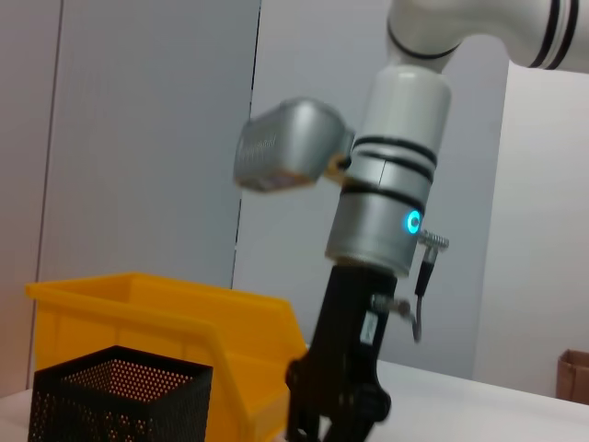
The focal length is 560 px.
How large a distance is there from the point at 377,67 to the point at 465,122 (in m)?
0.16

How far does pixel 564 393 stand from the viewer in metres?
2.35

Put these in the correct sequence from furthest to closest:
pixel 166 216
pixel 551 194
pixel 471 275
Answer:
pixel 551 194 > pixel 471 275 > pixel 166 216

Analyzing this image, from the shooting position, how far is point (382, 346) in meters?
0.90

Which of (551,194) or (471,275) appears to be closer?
(471,275)

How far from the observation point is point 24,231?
0.54m

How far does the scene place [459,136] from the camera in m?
0.88

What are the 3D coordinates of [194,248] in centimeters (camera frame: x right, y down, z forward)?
(-13.8, 3.6, 82.3)

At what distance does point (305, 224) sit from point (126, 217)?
331 millimetres

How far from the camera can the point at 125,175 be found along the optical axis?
0.67 m

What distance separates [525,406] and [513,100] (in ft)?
7.02

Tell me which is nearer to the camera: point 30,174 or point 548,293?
point 30,174

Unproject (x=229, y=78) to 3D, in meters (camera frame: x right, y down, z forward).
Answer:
(-0.092, -0.225, 0.875)

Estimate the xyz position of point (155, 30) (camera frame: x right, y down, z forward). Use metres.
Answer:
(-0.164, -0.239, 0.700)

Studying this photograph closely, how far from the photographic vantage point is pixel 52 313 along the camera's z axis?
18.33 inches

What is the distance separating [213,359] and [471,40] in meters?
0.69

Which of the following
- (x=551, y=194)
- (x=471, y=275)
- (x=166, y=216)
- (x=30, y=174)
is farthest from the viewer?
(x=551, y=194)

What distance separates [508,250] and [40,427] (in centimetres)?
257.2

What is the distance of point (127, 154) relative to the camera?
26.17 inches

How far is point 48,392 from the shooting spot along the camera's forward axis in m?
0.29

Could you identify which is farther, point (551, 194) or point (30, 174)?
point (551, 194)

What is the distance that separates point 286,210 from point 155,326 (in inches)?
20.43

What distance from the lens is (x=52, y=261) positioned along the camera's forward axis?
1.876ft
